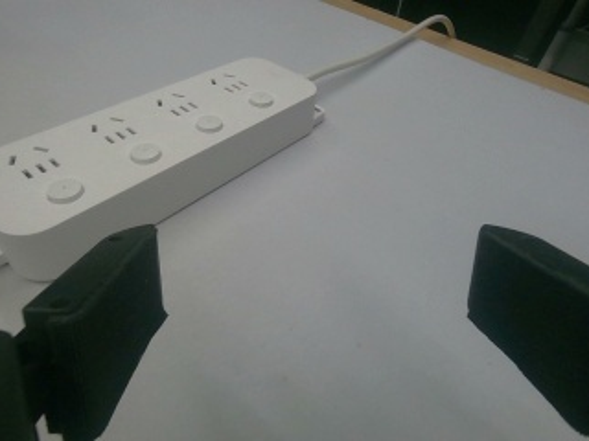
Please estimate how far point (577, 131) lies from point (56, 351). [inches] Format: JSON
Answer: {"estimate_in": 15.6}
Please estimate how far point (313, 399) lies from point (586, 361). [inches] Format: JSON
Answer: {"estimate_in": 4.1}
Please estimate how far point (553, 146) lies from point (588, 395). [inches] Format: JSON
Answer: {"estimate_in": 11.7}
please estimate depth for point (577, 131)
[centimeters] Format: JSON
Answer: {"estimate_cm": 33.8}
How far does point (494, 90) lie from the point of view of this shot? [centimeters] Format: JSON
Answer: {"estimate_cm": 37.3}
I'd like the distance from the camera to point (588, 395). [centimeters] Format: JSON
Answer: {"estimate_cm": 7.1}
